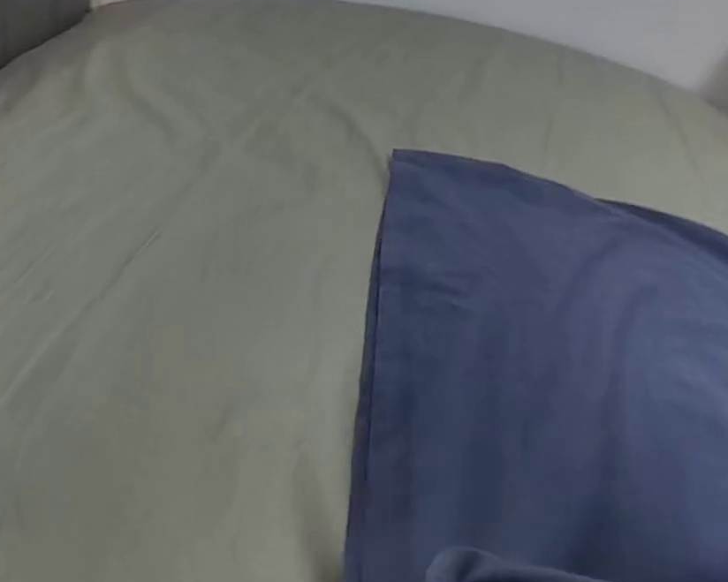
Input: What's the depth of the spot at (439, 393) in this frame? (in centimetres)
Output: 26.0 centimetres.
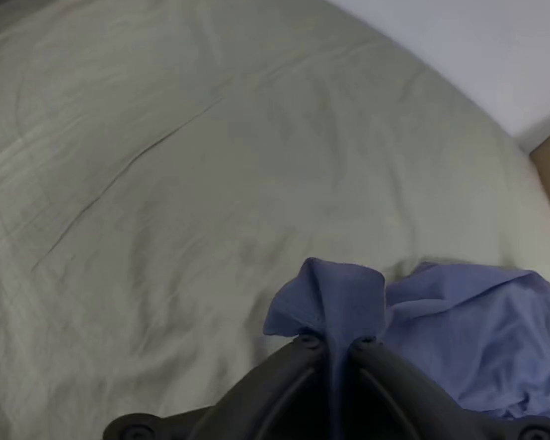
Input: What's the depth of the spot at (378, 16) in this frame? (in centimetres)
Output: 71.4 centimetres.
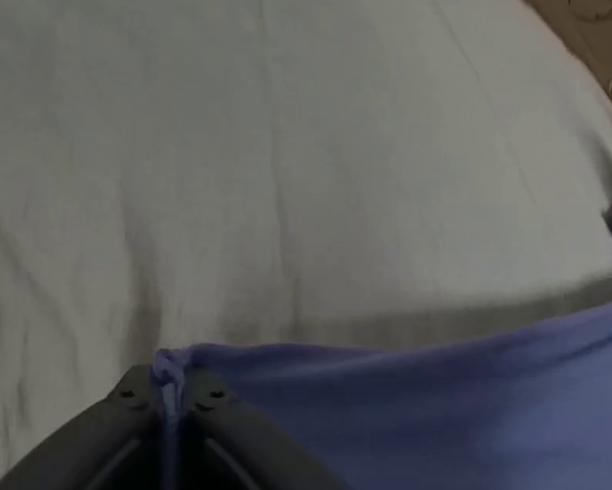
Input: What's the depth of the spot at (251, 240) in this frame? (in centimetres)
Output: 20.9 centimetres.
